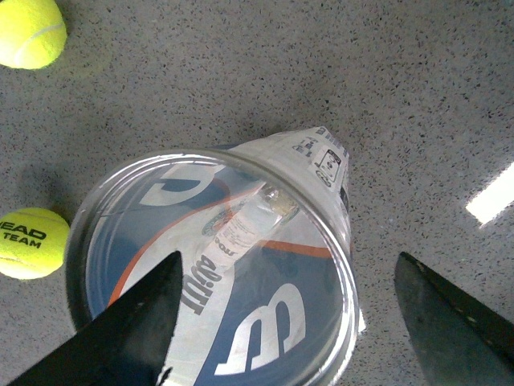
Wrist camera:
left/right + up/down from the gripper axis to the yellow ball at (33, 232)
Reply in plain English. Move 0.208 meters to the left and 0.099 meters down.
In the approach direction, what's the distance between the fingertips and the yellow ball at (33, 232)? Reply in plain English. 0.152 meters along the approach axis.
